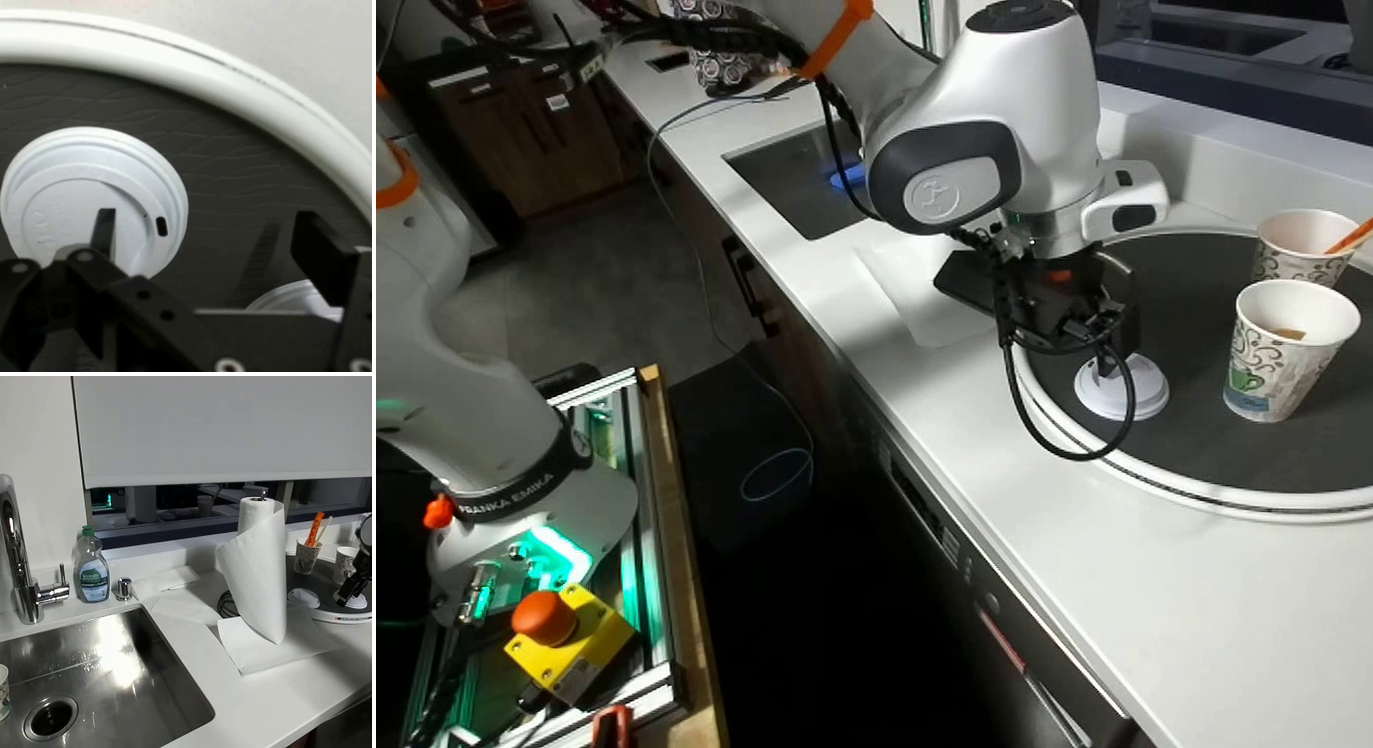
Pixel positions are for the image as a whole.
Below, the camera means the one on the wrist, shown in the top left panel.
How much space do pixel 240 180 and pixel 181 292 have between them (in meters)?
0.078

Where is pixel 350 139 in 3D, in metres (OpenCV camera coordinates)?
(0.069, -0.020, 0.173)

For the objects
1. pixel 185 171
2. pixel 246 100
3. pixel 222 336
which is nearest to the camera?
pixel 222 336

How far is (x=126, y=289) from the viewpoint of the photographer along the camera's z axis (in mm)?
94

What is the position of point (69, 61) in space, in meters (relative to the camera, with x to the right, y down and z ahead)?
(-0.046, -0.049, 0.145)

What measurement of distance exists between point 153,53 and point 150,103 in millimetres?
22

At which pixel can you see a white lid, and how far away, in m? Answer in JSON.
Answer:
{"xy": [79, 171], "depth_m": 0.153}

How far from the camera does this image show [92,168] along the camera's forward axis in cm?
15.4

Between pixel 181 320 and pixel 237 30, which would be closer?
pixel 181 320

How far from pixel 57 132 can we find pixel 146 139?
39 mm

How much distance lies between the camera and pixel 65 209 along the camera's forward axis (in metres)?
0.162

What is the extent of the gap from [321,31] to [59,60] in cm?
10.7

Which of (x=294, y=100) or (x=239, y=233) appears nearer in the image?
(x=294, y=100)

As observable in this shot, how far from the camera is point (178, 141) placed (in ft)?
0.553

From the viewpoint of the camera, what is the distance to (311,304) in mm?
210

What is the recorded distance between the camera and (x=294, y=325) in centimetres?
9.7

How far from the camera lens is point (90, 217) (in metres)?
0.165

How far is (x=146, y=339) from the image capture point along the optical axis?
8.1 centimetres
